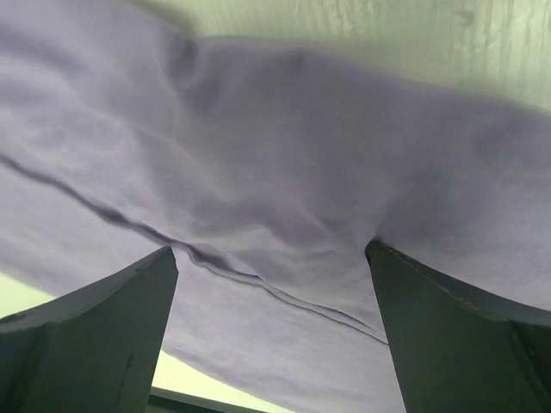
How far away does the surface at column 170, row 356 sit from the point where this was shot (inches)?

10.9

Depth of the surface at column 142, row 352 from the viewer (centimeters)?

11.0

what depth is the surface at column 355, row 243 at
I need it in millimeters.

152

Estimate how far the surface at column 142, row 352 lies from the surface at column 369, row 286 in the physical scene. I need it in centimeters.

10.5

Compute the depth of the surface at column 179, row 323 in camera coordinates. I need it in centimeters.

24.3

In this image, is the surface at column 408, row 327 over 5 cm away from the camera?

yes

